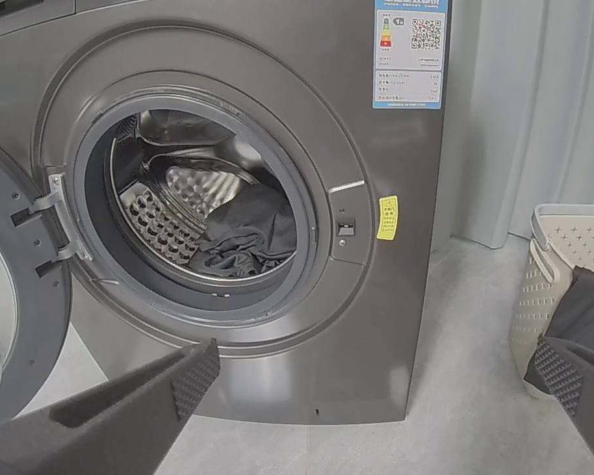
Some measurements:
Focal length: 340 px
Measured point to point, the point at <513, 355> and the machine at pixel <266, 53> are 80 centimetres apart.
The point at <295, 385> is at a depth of 55 centimetres.
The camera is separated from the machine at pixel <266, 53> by 28 centimetres.
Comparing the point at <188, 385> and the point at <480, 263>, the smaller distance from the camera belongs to the point at <188, 385>.
